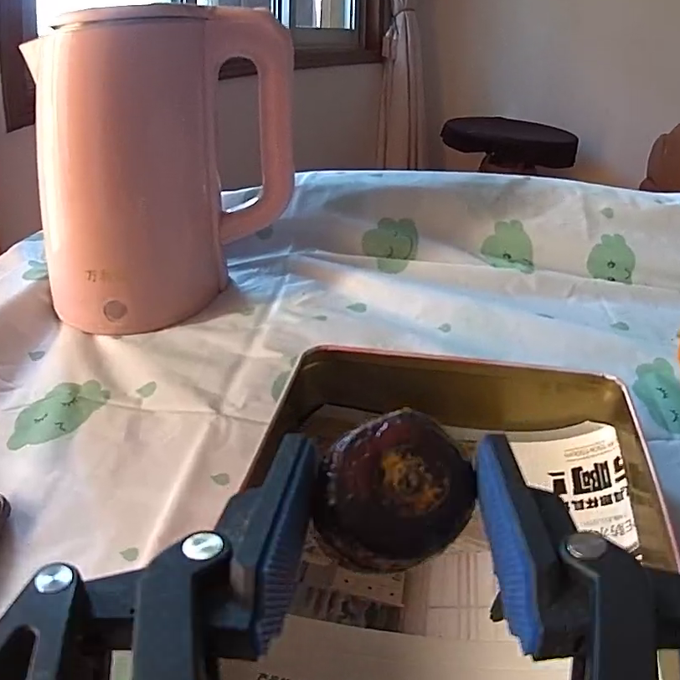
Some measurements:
| the dark round fruit z distance from camera | 4in |
| the pink kettle camera range | 12in |
